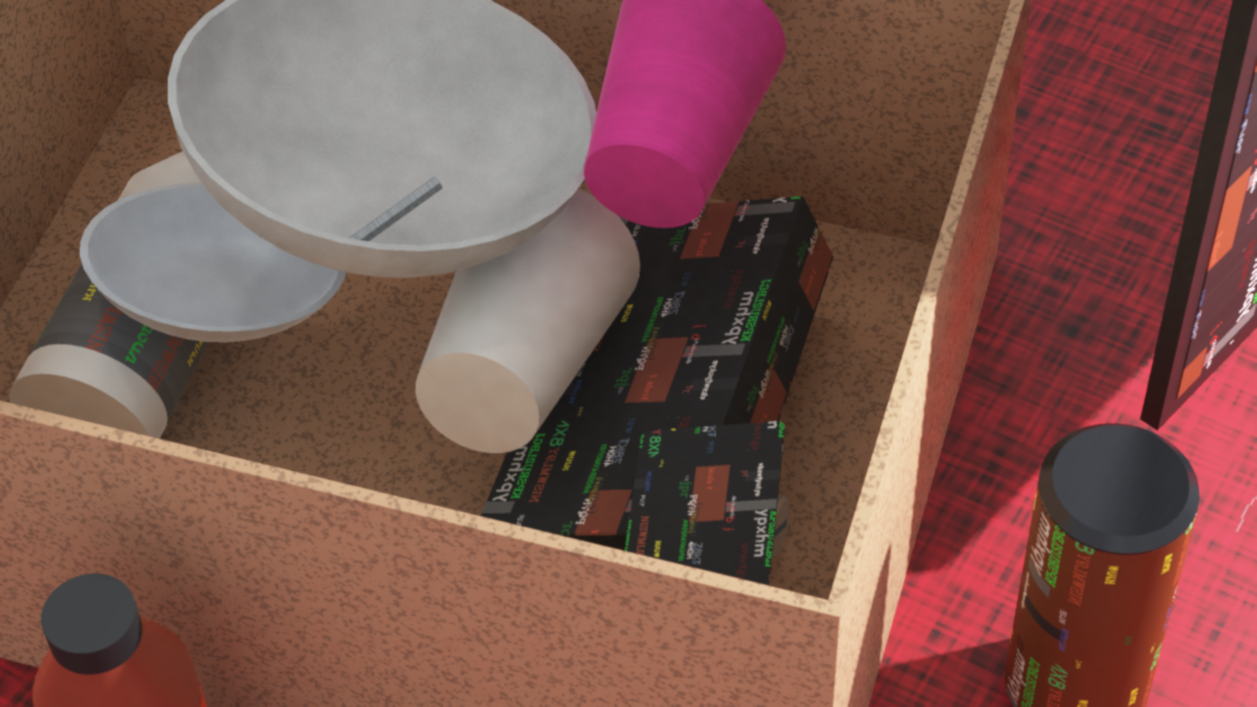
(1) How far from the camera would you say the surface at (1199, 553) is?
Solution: 38.8 inches.
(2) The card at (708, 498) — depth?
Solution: 35.5 inches.
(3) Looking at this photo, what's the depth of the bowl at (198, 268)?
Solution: 39.6 inches.
